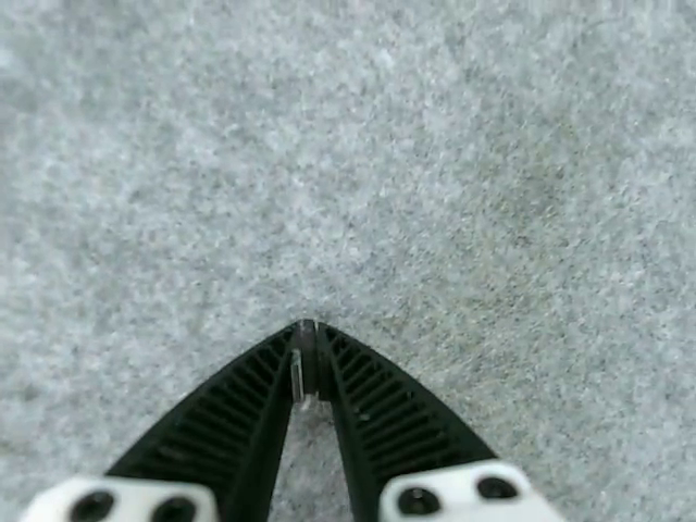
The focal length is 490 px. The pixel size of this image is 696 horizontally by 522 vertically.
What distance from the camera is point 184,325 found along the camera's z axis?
0.386 ft

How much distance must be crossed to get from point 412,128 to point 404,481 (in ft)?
0.269

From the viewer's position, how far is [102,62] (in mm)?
104

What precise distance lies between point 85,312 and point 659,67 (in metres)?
0.162

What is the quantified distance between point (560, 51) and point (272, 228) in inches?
3.46

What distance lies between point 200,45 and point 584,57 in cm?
9.8

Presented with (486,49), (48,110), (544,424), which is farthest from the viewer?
(544,424)

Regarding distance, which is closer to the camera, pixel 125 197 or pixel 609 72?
pixel 125 197

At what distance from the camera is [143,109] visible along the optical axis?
10.8cm

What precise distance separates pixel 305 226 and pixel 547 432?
0.322 ft

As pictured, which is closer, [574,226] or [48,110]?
[48,110]

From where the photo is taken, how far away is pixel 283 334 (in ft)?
0.395

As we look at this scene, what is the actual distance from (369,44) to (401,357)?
0.261 feet

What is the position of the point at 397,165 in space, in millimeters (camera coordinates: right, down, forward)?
(15, -22, 124)

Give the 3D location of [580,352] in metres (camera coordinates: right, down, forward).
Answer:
(0.073, 0.029, 0.148)

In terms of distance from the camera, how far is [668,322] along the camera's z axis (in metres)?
0.154

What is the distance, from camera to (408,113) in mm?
122

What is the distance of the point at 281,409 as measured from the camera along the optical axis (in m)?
0.105

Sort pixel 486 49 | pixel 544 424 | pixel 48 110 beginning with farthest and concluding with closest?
pixel 544 424, pixel 486 49, pixel 48 110

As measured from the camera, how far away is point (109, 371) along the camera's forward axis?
0.115 metres

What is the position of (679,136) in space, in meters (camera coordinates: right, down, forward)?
(0.099, -0.034, 0.143)

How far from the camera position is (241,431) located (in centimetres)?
9.1

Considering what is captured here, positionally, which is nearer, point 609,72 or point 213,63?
point 213,63
